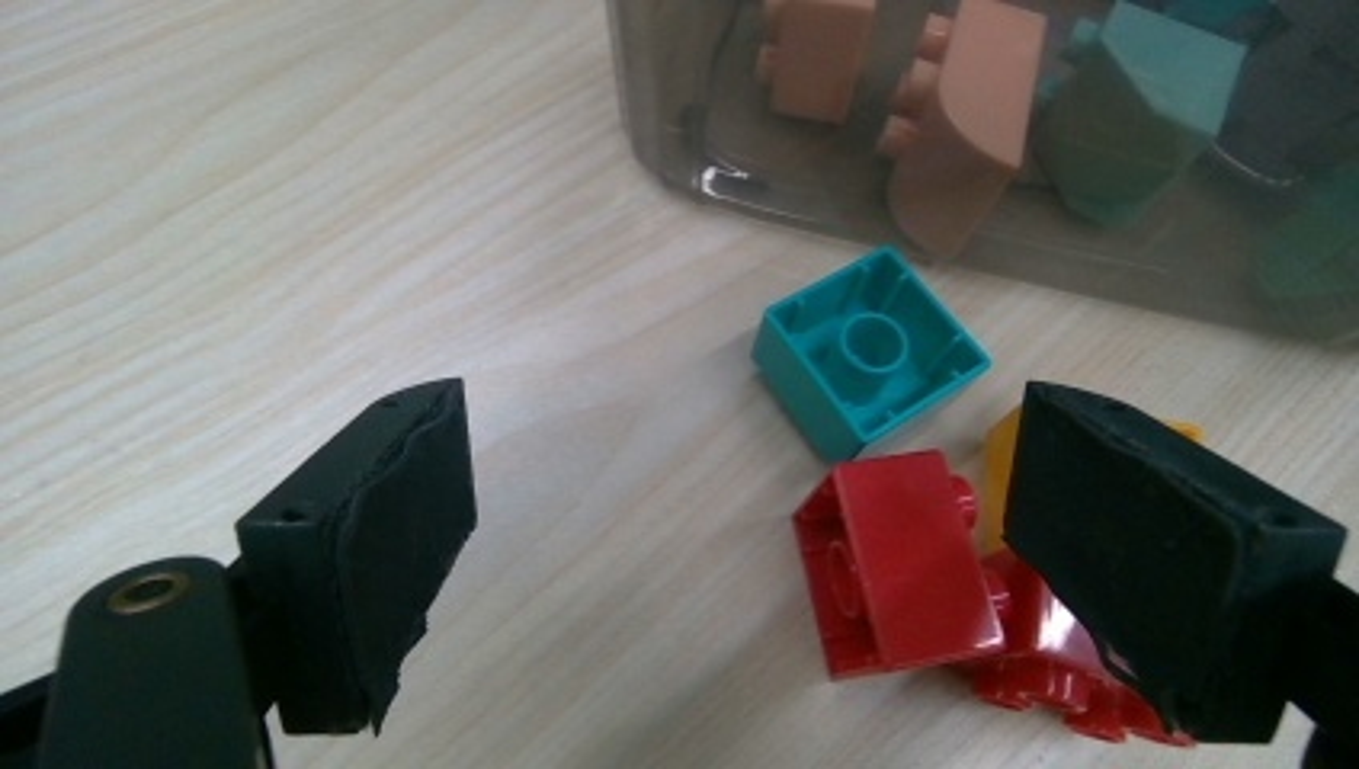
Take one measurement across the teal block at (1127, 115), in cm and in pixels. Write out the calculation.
Physical size ~ 3.0 cm
Opposite edges: (1058, 85), (1204, 149)
Apparent size = sqrt((1204 - 1058)**2 + (149 - 85)**2) = 159 px
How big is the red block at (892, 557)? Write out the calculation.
Physical size ~ 3.1 cm
Opposite edges: (873, 460), (915, 664)
Apparent size = sqrt((915 - 873)**2 + (664 - 460)**2) = 208 px
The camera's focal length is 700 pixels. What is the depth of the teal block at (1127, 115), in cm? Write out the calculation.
Depth = focal length * physical size / apparent size = 700 * 3.0 / 159 = 13.2 cm
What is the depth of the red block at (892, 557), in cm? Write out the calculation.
Depth = focal length * physical size / apparent size = 700 * 3.1 / 208 = 10.4 cm
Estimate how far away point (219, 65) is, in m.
0.185
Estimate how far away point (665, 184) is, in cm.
17.2
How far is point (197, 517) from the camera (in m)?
0.135
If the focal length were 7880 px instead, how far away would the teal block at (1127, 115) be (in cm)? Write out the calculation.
Depth = focal length * physical size / apparent size = 7880 * 3.0 / 159 = 148.7 cm
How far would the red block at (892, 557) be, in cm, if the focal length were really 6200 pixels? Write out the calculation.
Depth = focal length * physical size / apparent size = 6200 * 3.1 / 208 = 92.4 cm
